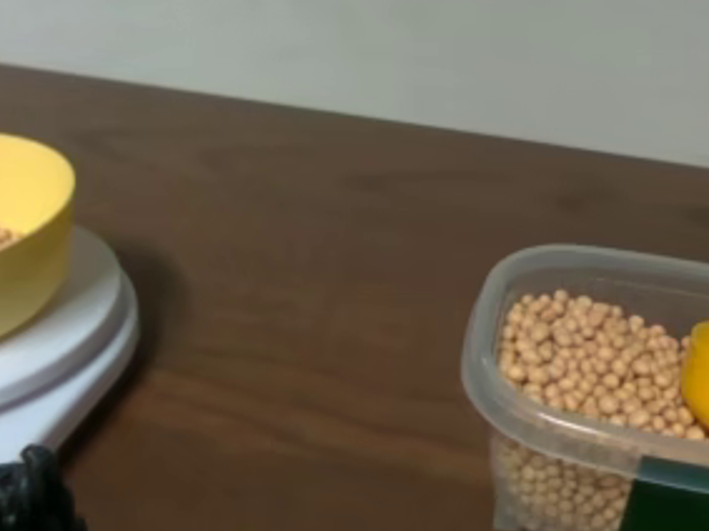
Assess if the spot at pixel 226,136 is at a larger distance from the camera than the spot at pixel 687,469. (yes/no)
Yes.
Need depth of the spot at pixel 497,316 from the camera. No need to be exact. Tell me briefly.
Depth: 30 cm.
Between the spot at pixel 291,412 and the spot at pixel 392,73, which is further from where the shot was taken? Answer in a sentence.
The spot at pixel 392,73 is more distant.
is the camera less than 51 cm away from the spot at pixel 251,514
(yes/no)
Yes.
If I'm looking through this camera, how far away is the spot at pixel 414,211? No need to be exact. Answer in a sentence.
I'd say 51 cm.
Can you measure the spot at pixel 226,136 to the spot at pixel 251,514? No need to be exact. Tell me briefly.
Approximately 35 cm.
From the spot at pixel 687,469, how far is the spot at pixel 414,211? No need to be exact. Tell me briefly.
About 29 cm.
